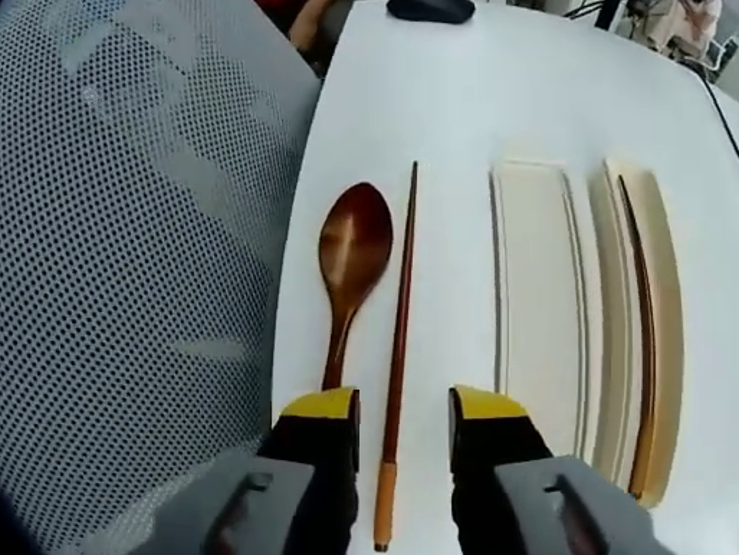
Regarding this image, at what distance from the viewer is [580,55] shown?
0.210 meters

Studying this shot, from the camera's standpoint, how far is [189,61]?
118 millimetres

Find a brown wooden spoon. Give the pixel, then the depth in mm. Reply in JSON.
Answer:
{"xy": [352, 252], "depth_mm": 160}

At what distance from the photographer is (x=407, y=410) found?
14.5 cm

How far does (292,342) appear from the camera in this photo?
6.42 inches

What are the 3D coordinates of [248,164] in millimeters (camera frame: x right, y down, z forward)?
(-79, -70, 175)

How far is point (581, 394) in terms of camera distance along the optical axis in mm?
132

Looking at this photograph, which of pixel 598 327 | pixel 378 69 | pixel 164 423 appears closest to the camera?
pixel 164 423

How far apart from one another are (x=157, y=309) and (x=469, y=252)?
17.0 centimetres

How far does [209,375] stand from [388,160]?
0.570 ft

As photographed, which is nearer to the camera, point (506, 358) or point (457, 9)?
point (506, 358)

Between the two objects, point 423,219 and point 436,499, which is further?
point 423,219

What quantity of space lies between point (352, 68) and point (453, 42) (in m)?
0.107

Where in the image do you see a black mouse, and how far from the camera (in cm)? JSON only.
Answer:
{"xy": [429, 5], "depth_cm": 22.5}

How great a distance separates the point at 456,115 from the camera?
0.195m

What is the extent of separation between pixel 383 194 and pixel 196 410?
0.169m

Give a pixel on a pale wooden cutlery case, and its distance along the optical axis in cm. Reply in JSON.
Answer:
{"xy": [544, 177], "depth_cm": 17.2}

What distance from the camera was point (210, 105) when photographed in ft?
0.461

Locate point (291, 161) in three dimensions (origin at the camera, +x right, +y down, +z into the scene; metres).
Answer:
(-0.060, -0.085, 0.211)

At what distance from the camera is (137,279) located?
4.50 inches
